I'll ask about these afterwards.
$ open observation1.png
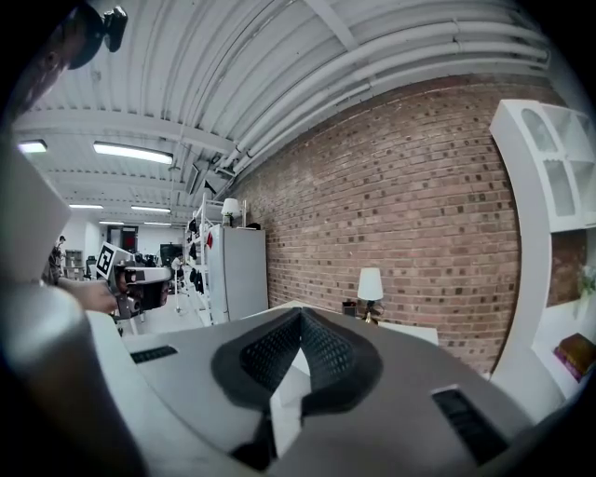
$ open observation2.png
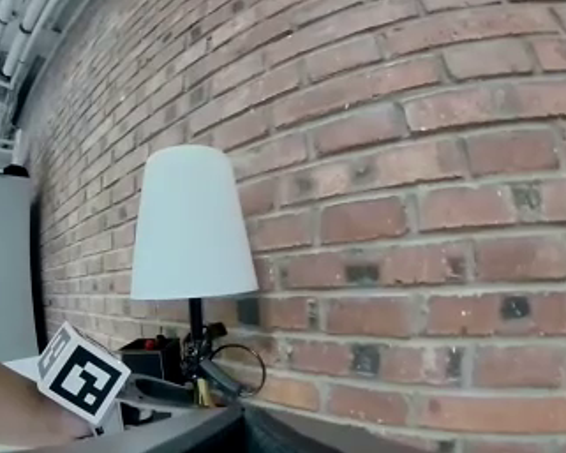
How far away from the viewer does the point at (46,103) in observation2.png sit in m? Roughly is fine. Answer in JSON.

{"estimate_m": 1.18}

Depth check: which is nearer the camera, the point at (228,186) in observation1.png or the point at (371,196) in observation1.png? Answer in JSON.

{"estimate": "point at (371,196) in observation1.png"}

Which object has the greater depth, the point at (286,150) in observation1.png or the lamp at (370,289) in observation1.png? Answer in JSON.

{"estimate": "point at (286,150) in observation1.png"}

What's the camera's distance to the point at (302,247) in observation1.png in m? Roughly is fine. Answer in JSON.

{"estimate_m": 1.34}

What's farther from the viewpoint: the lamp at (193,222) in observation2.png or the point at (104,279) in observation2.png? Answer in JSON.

{"estimate": "point at (104,279) in observation2.png"}

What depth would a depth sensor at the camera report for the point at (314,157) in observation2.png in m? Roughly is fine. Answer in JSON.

{"estimate_m": 0.37}

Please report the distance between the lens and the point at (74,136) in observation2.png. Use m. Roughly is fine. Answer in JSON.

{"estimate_m": 0.83}

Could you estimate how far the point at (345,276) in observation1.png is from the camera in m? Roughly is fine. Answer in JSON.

{"estimate_m": 1.04}

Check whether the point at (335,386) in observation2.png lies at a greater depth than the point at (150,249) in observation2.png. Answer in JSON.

{"estimate": true}

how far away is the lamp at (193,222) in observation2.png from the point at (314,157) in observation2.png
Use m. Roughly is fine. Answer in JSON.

{"estimate_m": 0.19}

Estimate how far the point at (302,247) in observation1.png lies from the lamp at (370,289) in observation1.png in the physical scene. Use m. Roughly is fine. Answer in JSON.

{"estimate_m": 0.74}

